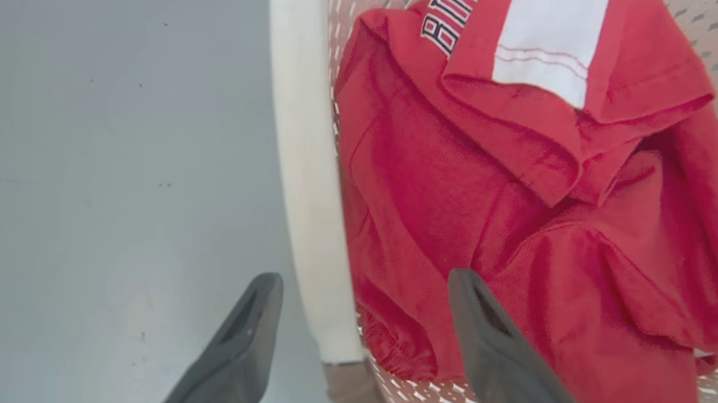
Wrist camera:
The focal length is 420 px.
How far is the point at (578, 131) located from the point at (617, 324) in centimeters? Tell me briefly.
Estimated: 7.8 cm.
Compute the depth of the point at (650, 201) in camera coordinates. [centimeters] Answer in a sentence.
Its depth is about 16.9 cm.
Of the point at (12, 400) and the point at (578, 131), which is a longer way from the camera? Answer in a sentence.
It's the point at (12, 400).
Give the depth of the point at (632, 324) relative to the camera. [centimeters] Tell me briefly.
Roughly 16.3 cm.
